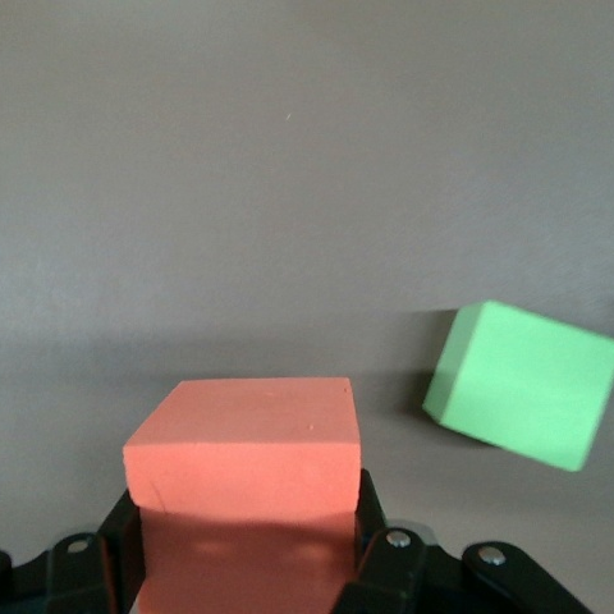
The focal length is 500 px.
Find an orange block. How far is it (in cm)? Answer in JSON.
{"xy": [244, 466], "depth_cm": 12.3}
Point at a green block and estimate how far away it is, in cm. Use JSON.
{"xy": [522, 383], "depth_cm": 21.4}
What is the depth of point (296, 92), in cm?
29.3
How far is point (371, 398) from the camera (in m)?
0.279
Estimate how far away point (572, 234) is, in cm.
26.8
